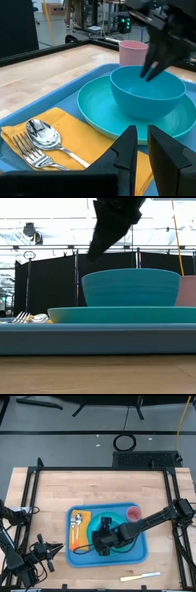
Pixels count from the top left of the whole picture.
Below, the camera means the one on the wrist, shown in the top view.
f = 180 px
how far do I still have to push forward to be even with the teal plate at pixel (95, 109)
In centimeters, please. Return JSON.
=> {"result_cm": 25.8}
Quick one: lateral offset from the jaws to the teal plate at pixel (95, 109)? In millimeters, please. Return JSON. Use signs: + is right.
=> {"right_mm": -73}
